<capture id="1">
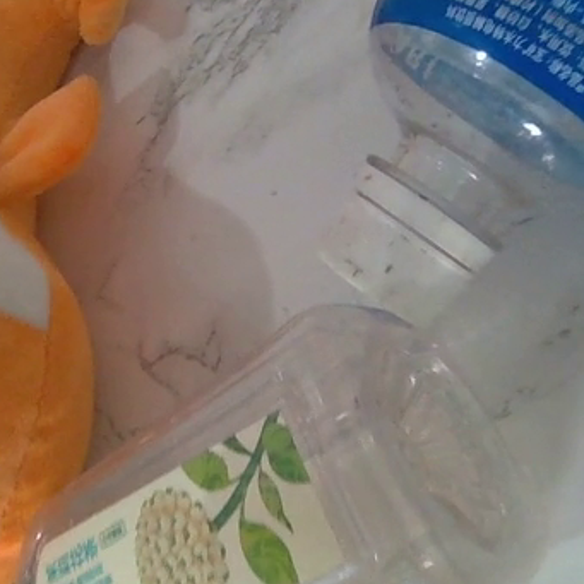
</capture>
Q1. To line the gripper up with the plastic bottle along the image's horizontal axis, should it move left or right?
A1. right

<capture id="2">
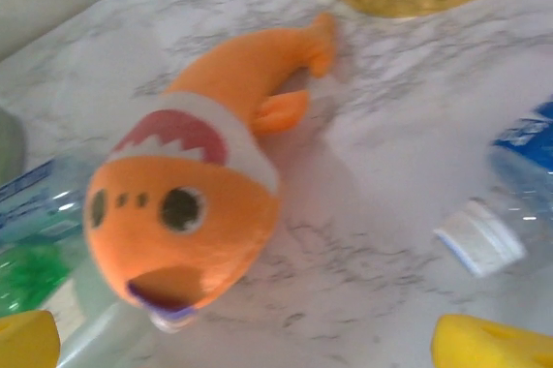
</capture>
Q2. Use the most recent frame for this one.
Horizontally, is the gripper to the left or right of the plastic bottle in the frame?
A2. right

